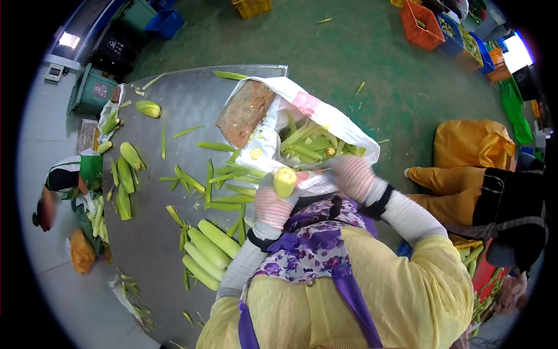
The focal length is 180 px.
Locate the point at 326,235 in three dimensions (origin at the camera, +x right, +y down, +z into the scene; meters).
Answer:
(0.075, 0.107, 0.311)

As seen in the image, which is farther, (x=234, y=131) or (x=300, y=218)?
(x=234, y=131)

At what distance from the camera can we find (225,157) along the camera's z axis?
631mm

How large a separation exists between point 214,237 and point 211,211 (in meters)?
0.102

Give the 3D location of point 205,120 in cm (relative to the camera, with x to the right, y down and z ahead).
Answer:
(-31.1, -22.0, 61.4)

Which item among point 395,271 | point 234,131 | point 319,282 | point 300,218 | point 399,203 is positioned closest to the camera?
point 395,271

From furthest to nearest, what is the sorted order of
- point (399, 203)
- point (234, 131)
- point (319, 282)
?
point (234, 131)
point (399, 203)
point (319, 282)

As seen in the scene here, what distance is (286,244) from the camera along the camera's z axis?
328 mm

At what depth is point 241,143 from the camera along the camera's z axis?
56.6 centimetres

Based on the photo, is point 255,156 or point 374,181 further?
point 255,156

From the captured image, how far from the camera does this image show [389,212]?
1.131ft

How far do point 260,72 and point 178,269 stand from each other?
0.944 m

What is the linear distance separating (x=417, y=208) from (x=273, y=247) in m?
0.334

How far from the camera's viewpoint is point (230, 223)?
62.3cm

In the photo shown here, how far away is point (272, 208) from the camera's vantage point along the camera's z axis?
1.290 ft

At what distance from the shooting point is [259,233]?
385mm

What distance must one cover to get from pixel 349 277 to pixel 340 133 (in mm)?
489

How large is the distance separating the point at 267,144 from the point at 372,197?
0.373 meters

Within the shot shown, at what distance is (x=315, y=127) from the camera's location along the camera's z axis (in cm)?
74.5

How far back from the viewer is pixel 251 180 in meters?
0.594

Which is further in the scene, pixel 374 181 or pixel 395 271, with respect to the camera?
pixel 374 181

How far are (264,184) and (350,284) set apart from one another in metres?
0.280

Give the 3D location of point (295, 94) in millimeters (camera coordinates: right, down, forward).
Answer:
(31, -267, 530)
